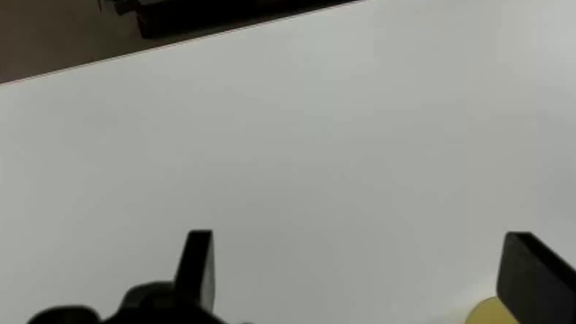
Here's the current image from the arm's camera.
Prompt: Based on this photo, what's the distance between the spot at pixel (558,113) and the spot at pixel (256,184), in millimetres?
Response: Somewhere around 338 millimetres.

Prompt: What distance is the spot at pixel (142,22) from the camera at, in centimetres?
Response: 119.9 centimetres or so.

